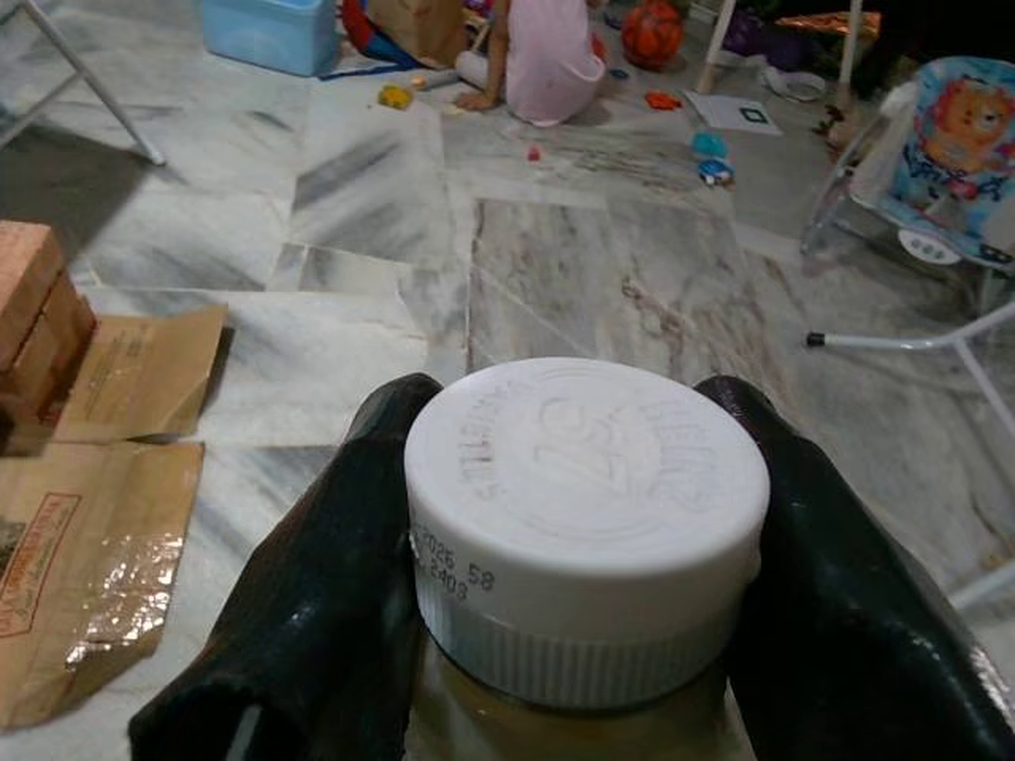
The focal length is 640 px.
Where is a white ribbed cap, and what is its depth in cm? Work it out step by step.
Pixel: (590, 498)
Edges: (413, 533), (758, 533)
Span in pixels = 758 - 413 = 345 px
Real span ≈ 3.2 cm
Depth = focal length * real span / span in pixels = 640 * 3.2 / 345 = 5.9 cm
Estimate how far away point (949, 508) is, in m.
1.08
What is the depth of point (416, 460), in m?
0.06
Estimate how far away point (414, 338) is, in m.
1.08
